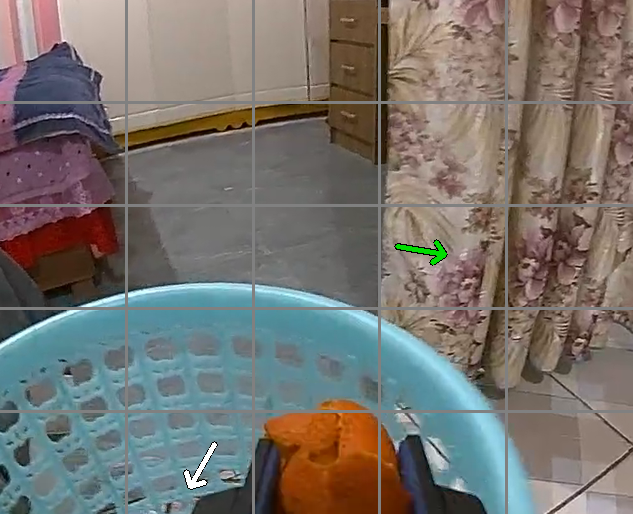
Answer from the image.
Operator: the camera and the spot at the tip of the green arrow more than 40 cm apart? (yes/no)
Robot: Yes
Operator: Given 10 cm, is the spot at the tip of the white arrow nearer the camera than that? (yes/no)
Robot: No
